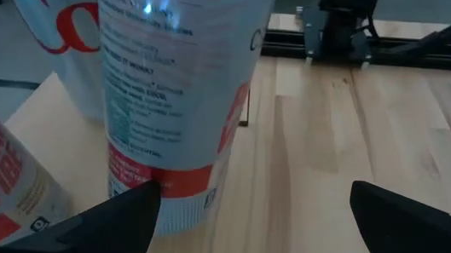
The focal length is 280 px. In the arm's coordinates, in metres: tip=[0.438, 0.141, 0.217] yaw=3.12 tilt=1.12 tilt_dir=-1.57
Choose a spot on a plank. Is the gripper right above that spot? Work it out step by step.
Plank: at (47, 127)
Spot straight below the gripper: below the image
Gap right in the image: about -0.171 m
Gap up in the image: about 0.109 m
Image right, in the arm's axes = (cos(yaw), sin(yaw)) = (cos(3.12), sin(3.12)) = (-1.000, 0.022)
Image up, in the arm's axes = (-sin(yaw), cos(yaw)) = (-0.022, -1.000)
Move = gap right * image right + gap up * image up = -0.171 * (-1.000, 0.022) + 0.109 * (-0.022, -1.000) = (0.169, -0.113) m
Target = tip + move = (0.438, 0.141) + (0.169, -0.113) = (0.607, 0.028) m
Length of the move = sqrt(0.169^2 + (-0.113)^2) = 0.203 m
Lined up (within 0.02 m)? 0.203 >= 0.02, so no
